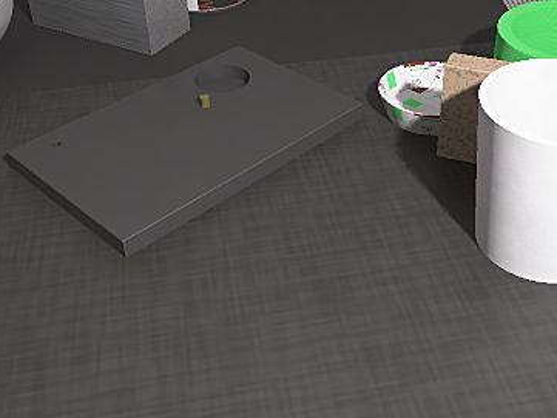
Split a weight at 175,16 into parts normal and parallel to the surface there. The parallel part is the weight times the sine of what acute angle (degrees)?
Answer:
90
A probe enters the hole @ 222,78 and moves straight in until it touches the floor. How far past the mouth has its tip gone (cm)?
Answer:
1
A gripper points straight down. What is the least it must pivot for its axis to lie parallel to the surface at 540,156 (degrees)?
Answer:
4
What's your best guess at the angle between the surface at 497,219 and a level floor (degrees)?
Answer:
86
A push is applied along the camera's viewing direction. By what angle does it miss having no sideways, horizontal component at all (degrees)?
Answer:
52
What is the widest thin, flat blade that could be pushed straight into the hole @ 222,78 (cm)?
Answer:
4
